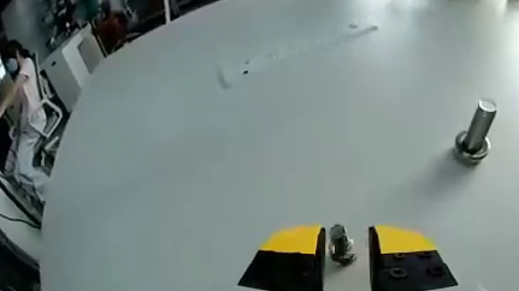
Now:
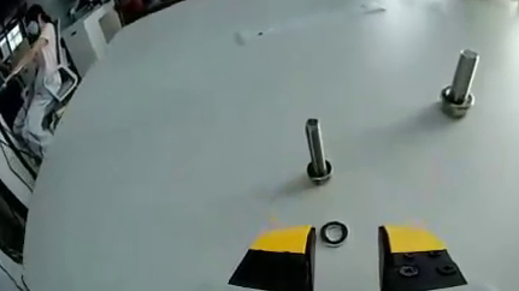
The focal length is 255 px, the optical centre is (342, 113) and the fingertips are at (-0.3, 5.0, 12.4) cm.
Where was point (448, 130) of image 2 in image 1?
[468, 181]
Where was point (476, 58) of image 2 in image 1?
[495, 110]
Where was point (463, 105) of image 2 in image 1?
[479, 154]
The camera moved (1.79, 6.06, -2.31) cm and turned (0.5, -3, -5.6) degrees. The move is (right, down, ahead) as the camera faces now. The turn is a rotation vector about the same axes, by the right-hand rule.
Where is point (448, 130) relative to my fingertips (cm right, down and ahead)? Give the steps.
Same point in image 1: (468, 181)
Lens distortion: too large to triangulate
Depth by eye ≈ 23.8 cm
Right of the camera ≈ 10.6 cm
Down from the camera ≈ 1.7 cm
From the fingertips = (right, down, depth) - fingertips = (10.6, 1.7, 23.8) - (-0.3, 5.0, 12.4) = (10.9, -3.3, 11.4) cm
Would closing now pinch that exact spot? no
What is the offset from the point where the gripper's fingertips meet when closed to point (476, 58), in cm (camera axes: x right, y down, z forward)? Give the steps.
Same point in image 1: (495, 110)
Lens distortion: too large to triangulate
Depth by eye ≈ 21.3 cm
Right of the camera ≈ 12.7 cm
Down from the camera ≈ -5.2 cm
From the fingertips = (right, down, depth) - fingertips = (12.7, -5.2, 21.3) - (-0.3, 5.0, 12.4) = (13.0, -10.2, 8.9) cm
Would closing now pinch that exact spot? no
